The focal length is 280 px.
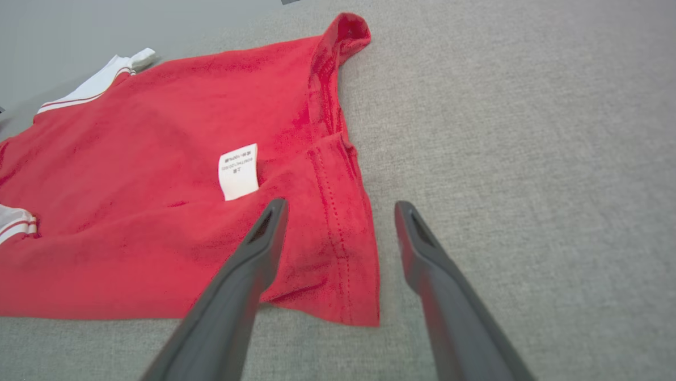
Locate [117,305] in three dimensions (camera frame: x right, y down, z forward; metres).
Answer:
(-0.129, 0.067, 0.160)

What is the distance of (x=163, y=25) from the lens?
0.64 meters

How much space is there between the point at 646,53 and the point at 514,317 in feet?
0.64

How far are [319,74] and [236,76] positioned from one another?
0.290 feet

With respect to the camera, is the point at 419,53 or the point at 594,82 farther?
the point at 419,53

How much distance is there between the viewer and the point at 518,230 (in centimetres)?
12.7

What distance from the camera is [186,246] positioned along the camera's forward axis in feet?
0.52

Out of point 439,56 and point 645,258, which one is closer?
point 645,258

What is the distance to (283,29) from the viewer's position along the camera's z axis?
29.0 centimetres

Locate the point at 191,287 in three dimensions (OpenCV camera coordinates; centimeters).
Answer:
(-7.9, 5.2, 15.0)

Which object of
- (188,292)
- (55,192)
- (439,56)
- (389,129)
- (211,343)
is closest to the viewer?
(211,343)

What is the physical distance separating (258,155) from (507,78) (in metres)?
0.17

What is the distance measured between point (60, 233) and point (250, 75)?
0.623 ft

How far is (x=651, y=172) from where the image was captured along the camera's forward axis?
12.1cm

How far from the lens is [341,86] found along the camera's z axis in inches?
8.23

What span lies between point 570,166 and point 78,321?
29.7 centimetres

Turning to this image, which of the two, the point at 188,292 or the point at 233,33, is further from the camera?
the point at 233,33

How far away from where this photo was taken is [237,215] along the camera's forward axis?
154 millimetres

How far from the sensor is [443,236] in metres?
0.14

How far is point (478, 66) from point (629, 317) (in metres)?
0.16

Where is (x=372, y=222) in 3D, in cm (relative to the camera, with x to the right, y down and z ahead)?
(1.8, 1.6, 14.2)

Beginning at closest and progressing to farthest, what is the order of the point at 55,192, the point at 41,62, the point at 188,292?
1. the point at 188,292
2. the point at 55,192
3. the point at 41,62

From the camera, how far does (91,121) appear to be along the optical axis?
0.27 meters
